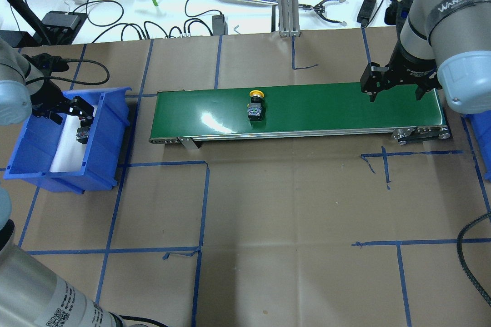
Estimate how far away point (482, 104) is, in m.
0.349
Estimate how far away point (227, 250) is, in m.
0.795
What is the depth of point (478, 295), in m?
0.725
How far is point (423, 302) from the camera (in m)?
0.720
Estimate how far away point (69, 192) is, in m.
0.873
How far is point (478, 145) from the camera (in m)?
0.869
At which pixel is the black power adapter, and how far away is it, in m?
(220, 26), 1.209 m
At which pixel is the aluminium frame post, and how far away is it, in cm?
(289, 27), 103.8 cm
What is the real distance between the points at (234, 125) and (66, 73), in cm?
66.5
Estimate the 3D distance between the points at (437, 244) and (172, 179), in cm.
70.6
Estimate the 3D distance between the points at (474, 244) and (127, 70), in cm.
113.9
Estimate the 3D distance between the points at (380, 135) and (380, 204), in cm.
20.2
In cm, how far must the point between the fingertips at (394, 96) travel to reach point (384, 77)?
8.5
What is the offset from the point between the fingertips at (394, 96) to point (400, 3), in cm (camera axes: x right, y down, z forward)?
-3.4, -12.1, -13.2
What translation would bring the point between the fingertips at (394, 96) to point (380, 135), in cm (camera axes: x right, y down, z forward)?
4.4, 5.7, 25.0
